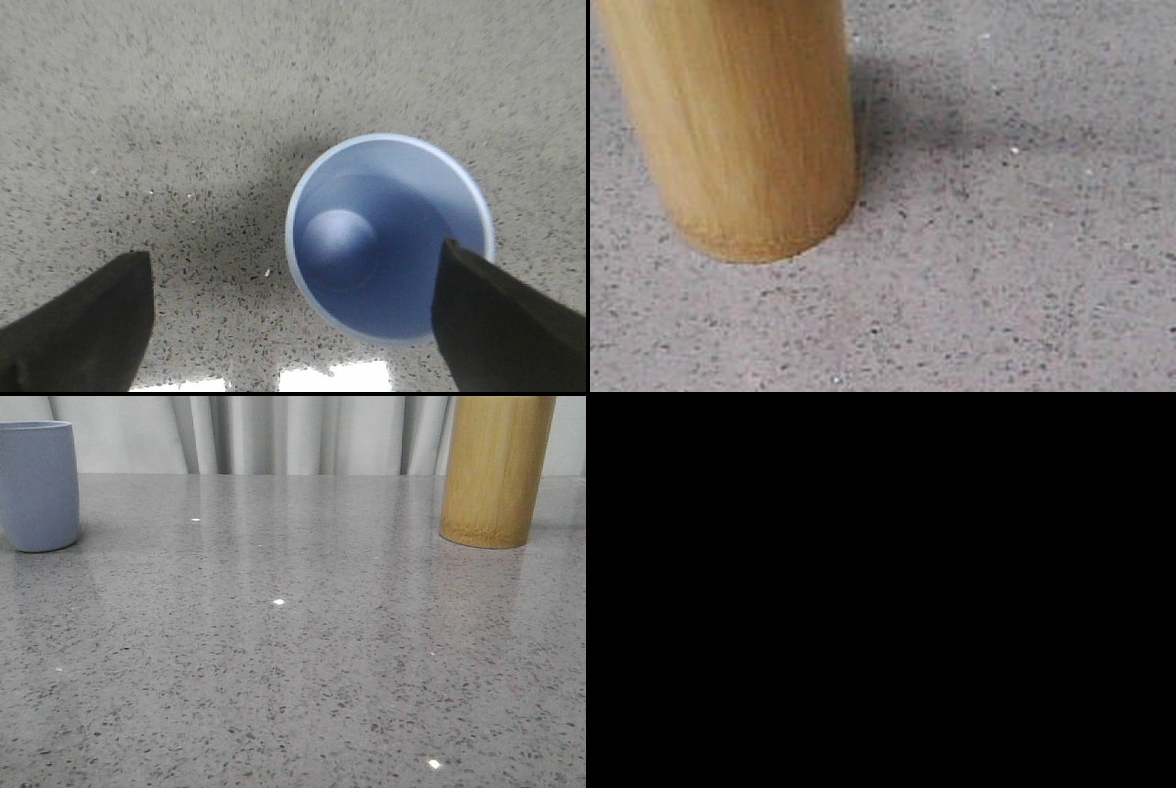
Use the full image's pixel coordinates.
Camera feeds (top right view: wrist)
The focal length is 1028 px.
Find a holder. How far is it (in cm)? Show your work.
Location: (722, 47)
Opposite edges: (608, 40), (847, 39)
Size in pixels = √((847 - 608)² + (40 - 39)²) = 239 px
Physical size ≈ 7.8 cm
Distance from the camera = focal length × physical size / size in pixels = 1028 × 7.8 / 239 = 33.5 cm
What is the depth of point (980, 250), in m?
0.40
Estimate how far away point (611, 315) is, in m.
0.39
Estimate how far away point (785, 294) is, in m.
0.39
